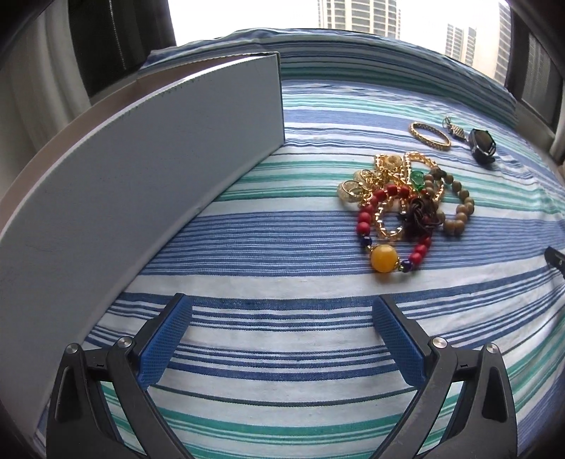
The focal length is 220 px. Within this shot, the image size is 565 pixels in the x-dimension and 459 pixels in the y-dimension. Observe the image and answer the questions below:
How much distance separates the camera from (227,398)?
0.087 m

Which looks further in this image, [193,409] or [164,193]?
[164,193]

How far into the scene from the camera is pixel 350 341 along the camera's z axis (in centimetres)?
10.3

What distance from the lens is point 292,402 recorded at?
0.281 feet

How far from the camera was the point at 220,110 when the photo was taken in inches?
5.27

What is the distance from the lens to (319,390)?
0.089 metres

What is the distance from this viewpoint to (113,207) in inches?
3.94

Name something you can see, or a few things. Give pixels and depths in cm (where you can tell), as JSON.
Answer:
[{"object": "box", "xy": [141, 184], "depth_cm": 11.1}, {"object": "bangle", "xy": [429, 136]}]

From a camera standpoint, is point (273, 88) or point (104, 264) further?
point (273, 88)

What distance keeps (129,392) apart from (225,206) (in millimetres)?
147

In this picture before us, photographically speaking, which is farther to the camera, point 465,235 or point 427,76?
point 427,76

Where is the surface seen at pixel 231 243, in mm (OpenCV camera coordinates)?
(-34, 6, 147)

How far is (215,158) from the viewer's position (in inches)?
6.09

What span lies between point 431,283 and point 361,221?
6.6 cm

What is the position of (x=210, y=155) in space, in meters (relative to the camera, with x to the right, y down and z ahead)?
(-0.052, -0.059, 0.150)

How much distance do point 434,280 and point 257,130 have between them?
184 mm

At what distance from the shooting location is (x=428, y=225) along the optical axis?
0.134 meters

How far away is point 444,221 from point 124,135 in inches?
8.79
